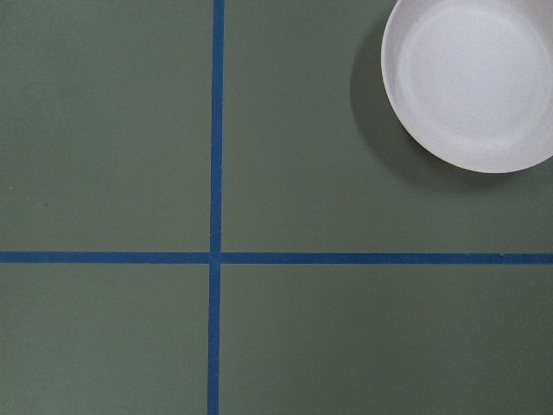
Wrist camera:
Input: depth from camera for the point at (174, 88)
(Unit: cm)
Output: From the lens, the point at (174, 88) is about 37.3 centimeters away.
Input: From the viewpoint of this shot, is the point at (140, 127) under 70 centimeters away? Return a boolean.
Output: True
Input: How far is the point at (466, 360) from me, looking through this camera? (Unit: cm)
Output: The point at (466, 360) appears at a camera distance of 37.2 centimeters.
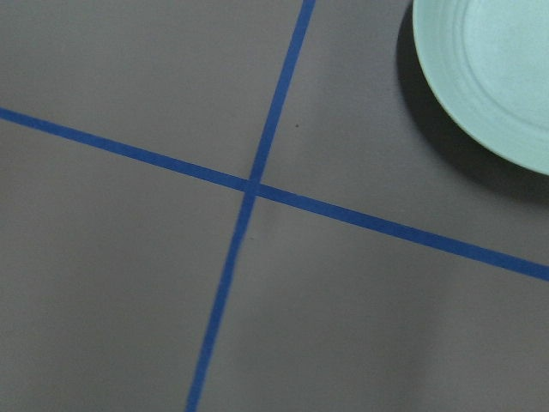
Input: depth from camera for the point at (25, 312)
(Unit: cm)
Output: From the lens, the point at (25, 312) is about 37.3 centimeters away.
Input: From the viewpoint of this shot, is the point at (406, 50) under 10 centimeters away? Return a boolean.
Output: False
Input: How far is the point at (59, 138) from me, looking through this camera? (Unit: cm)
Output: The point at (59, 138) appears at a camera distance of 37.8 centimeters.
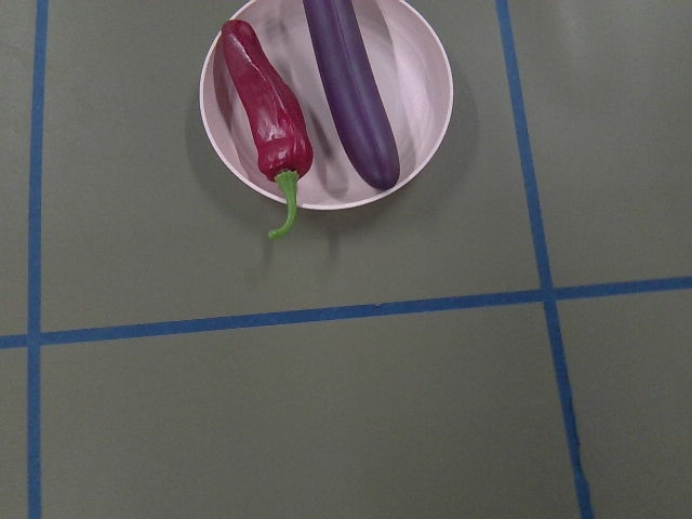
Input: depth from camera for the point at (262, 18)
(Unit: cm)
Output: From the lens, the point at (262, 18) is about 41.8 centimeters away.
Input: From the viewpoint of this shot, is the point at (576, 382) under 20 centimeters away? Return a boolean.
Output: False
Input: How far is the point at (533, 446) from me, looking through this camera? (Unit: cm)
Output: The point at (533, 446) appears at a camera distance of 37.8 centimeters.
